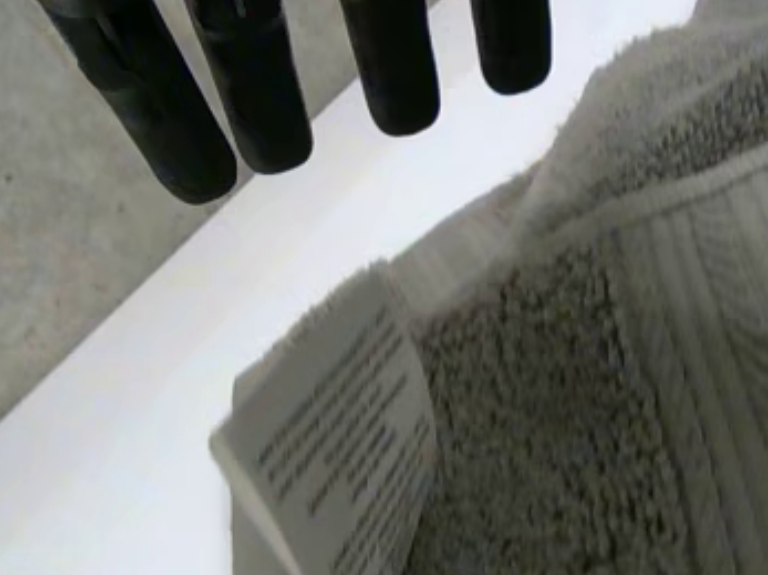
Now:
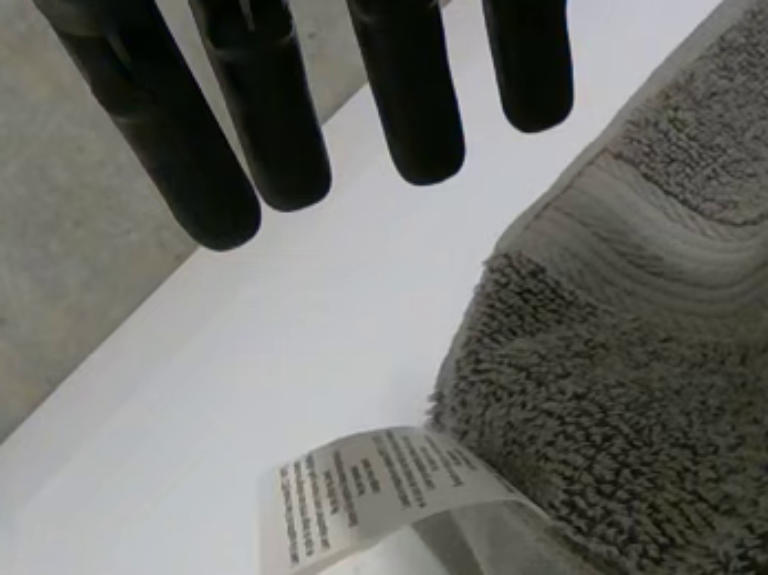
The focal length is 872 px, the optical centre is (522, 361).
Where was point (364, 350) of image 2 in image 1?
out of view
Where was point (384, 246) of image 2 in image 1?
out of view
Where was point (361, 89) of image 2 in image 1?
[31, 394]
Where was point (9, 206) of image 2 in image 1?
out of view
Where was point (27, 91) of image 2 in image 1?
out of view
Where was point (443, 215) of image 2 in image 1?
out of view
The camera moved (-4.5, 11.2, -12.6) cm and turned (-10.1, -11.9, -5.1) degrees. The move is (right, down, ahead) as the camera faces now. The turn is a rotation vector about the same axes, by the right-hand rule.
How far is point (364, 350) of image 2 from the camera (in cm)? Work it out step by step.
In image 1: out of view, so can't triangulate
Estimated depth ≈ 34.4 cm
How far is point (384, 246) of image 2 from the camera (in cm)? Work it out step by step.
In image 1: out of view, so can't triangulate
Estimated depth ≈ 40.4 cm
